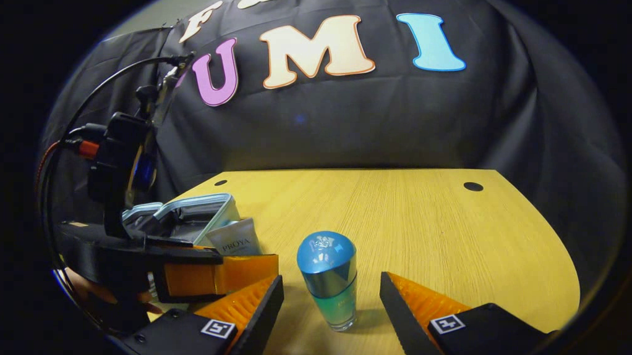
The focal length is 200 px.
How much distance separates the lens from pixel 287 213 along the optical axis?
1.548 feet

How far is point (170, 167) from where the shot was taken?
111.2cm

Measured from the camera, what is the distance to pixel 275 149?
0.779 metres

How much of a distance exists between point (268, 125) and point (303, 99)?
0.183 metres

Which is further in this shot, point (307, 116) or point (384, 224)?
point (307, 116)

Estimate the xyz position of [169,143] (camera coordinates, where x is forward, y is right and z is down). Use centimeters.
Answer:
(102.5, -94.5, -27.0)

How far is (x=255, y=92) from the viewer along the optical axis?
2.343 feet

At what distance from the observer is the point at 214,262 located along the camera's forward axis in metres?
0.143

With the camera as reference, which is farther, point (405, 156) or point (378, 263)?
point (405, 156)

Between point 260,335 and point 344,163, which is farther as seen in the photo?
point 344,163

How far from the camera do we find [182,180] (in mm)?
1104

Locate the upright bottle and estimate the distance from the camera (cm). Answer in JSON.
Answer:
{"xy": [328, 279], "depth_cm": 11.5}

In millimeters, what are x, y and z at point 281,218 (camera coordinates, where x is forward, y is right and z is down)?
(454, -81, 107)

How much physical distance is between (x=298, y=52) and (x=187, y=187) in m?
1.078

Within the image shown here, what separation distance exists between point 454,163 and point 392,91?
0.339 metres

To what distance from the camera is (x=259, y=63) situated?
0.661m

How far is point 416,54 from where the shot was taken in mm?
470

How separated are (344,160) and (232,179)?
483 mm
